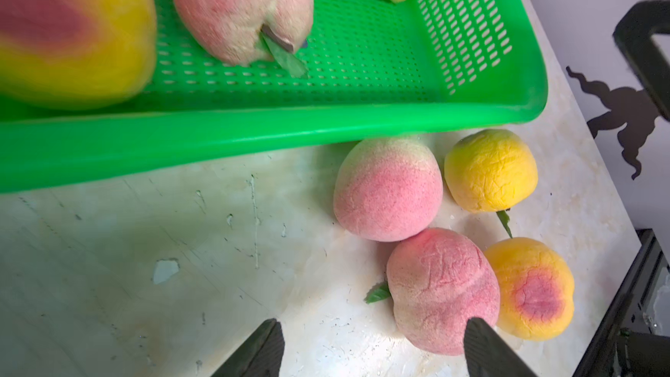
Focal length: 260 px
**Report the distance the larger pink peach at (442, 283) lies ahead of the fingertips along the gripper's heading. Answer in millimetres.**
54 millimetres.

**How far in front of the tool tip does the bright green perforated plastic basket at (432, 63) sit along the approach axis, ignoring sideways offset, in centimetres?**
26.1 centimetres.

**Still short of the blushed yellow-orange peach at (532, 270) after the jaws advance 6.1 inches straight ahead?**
No.

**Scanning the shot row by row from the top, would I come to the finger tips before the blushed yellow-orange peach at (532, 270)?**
No.

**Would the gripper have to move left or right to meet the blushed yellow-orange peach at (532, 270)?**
Right.

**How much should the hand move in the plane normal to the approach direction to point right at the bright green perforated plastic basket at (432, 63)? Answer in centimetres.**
7.2 centimetres to the right; 7.6 centimetres up.

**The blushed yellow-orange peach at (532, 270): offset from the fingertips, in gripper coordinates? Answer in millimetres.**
125 millimetres to the right; 53 millimetres down; 88 millimetres forward.

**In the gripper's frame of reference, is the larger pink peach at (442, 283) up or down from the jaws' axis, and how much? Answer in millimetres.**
31 millimetres down.

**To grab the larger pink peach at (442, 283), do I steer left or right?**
Right.

